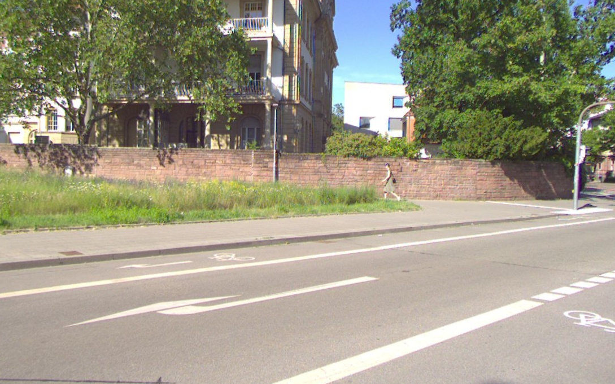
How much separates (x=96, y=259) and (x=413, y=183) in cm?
2444

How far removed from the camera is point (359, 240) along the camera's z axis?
1366 centimetres

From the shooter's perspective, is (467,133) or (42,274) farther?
(467,133)

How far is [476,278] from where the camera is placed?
8941 mm

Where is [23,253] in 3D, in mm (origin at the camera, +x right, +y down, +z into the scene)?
(-4686, 996, 8720)

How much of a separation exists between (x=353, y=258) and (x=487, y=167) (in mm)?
25244

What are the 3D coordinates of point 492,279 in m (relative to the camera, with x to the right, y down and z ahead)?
(2.68, 1.25, 8.88)

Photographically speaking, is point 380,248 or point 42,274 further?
point 380,248

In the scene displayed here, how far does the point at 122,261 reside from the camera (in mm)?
9146

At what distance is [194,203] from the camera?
664 inches

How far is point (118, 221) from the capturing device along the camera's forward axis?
12907 mm

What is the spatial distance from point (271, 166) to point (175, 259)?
2057 centimetres

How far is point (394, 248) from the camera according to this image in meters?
12.3

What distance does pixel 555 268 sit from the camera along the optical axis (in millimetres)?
10259

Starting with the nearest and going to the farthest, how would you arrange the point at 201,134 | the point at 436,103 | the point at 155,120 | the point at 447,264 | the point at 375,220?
1. the point at 447,264
2. the point at 375,220
3. the point at 155,120
4. the point at 201,134
5. the point at 436,103

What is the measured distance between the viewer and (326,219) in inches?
666

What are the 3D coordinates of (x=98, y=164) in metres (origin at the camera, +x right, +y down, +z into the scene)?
(-11.92, -1.50, 30.69)

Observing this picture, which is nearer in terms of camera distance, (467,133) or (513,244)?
(513,244)

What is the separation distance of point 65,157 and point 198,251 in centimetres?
2369

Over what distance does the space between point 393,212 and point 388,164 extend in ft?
26.8

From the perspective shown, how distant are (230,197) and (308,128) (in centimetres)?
3219

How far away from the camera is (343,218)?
17.4 m

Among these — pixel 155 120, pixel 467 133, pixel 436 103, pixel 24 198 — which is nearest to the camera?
pixel 24 198
